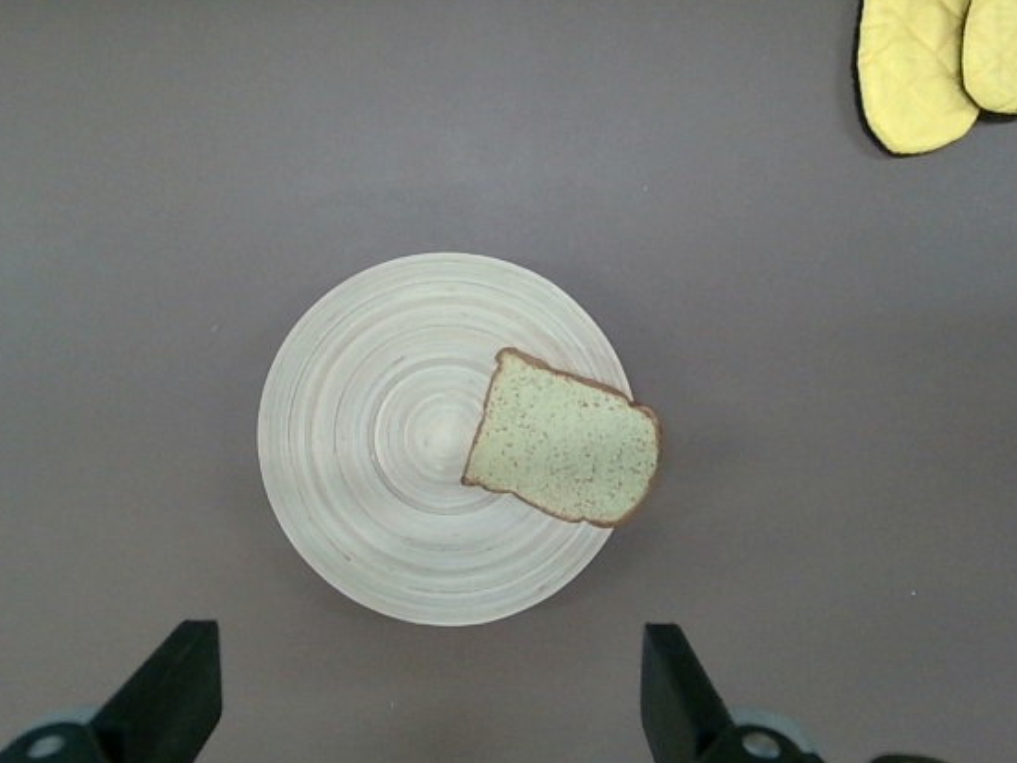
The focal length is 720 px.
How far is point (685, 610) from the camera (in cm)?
61.2
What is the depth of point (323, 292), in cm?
59.5
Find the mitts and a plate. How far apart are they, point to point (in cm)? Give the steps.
Mitts: at (955, 17), depth ~ 56.0 cm
Plate: at (373, 470), depth ~ 59.7 cm
Offset across the image ~ 58.8 cm
Depth offset = 59.7 - 56.0 = 3.7 cm
Total distance = sqrt(offset across the image**2 + depth offset**2) = sqrt(58.8**2 + 3.7**2) = 58.9 cm
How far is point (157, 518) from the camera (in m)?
0.613
